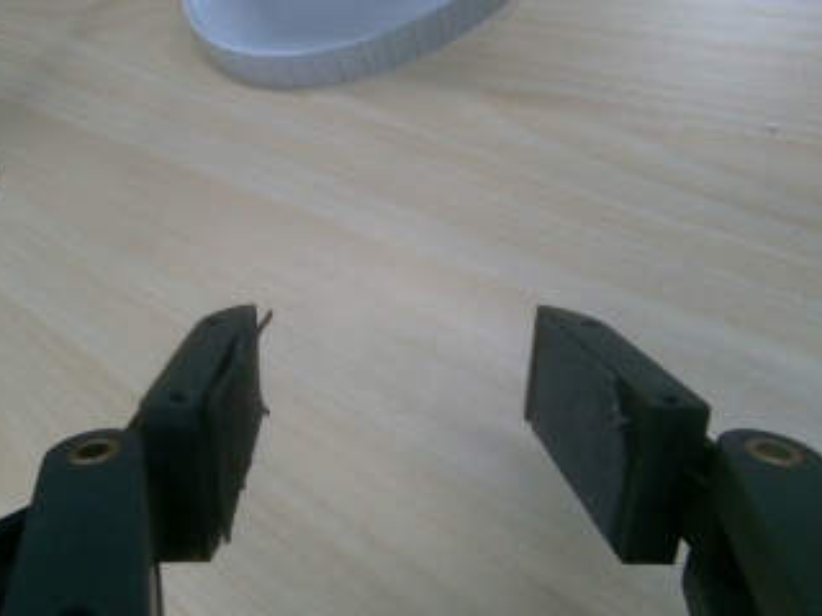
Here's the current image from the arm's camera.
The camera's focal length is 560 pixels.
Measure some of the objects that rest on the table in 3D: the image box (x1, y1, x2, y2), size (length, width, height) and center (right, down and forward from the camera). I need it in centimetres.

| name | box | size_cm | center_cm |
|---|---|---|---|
| black plastic object | [527, 308, 709, 565] | [4.8, 2.0, 5.5] | [3.6, 2.4, 11.6] |

